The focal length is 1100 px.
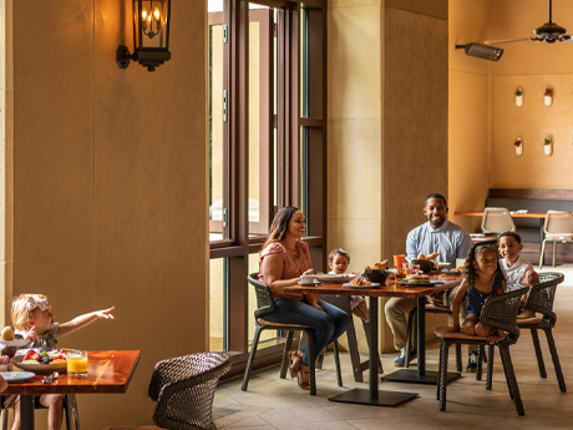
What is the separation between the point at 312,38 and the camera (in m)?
8.33

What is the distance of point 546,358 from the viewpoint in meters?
8.27

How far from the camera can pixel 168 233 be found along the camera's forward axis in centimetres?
582

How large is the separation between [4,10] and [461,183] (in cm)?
1217

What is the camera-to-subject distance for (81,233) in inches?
203

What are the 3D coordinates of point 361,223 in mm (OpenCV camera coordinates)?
(571, 67, 8378)

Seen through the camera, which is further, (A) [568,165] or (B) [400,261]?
(A) [568,165]

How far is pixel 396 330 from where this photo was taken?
775cm

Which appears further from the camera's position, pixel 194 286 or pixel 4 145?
pixel 194 286

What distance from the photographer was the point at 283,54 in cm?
806

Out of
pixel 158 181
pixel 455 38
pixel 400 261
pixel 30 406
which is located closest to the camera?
pixel 30 406

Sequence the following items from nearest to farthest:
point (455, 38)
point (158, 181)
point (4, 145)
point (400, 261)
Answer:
1. point (4, 145)
2. point (158, 181)
3. point (400, 261)
4. point (455, 38)

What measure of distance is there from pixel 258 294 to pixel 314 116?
6.56 feet

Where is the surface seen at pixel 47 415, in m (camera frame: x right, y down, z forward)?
(-1.09, 0.92, 5.01)

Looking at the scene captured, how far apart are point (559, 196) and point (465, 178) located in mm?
1468

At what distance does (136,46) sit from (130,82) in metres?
0.18

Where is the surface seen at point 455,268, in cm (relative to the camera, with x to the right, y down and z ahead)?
(113, 36, 744)

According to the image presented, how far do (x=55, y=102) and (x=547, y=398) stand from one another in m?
3.54

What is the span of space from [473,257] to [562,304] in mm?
5036

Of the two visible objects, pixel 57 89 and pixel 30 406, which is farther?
pixel 57 89

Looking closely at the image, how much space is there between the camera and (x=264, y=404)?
650cm

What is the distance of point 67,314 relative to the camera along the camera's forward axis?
5.12m

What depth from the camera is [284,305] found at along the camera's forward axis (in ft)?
22.3
